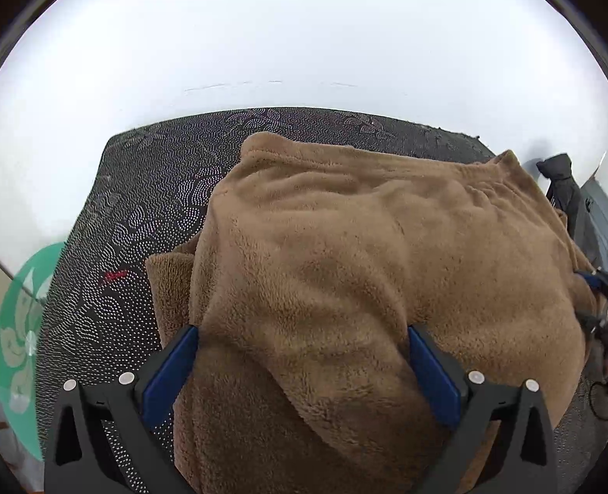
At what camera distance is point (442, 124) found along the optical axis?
1.295ft

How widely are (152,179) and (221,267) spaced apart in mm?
174

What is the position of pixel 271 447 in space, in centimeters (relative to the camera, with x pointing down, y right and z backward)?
(8.0, -1.3, -7.0)

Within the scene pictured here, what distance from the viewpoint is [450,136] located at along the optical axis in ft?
1.259

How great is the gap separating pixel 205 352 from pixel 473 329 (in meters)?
0.134

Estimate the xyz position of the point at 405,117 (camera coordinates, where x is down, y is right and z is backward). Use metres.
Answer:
(-0.244, 0.190, -0.372)

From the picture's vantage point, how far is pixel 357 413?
7.1 cm

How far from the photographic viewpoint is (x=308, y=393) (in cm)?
7.5

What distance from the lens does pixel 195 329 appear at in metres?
0.092

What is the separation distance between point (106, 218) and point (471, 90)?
63.5 cm

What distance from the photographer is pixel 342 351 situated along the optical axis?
8.3 cm

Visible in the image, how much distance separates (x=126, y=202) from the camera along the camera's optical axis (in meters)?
0.180

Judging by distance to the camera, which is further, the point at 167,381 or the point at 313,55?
the point at 313,55

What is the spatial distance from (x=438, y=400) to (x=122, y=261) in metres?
0.209

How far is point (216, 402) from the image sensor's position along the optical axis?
0.254 feet

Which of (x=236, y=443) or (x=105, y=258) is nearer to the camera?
(x=236, y=443)

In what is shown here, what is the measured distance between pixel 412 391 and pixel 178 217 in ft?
0.638

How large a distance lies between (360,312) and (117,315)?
0.151 m

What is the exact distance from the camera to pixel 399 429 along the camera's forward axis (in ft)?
0.222

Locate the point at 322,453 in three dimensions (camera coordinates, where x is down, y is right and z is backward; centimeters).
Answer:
(8.3, 0.8, -6.9)

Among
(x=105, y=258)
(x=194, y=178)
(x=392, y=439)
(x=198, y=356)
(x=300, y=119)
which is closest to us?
(x=392, y=439)

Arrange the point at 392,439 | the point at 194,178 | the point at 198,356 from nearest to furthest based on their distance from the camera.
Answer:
1. the point at 392,439
2. the point at 198,356
3. the point at 194,178

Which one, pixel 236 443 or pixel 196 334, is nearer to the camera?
pixel 236 443
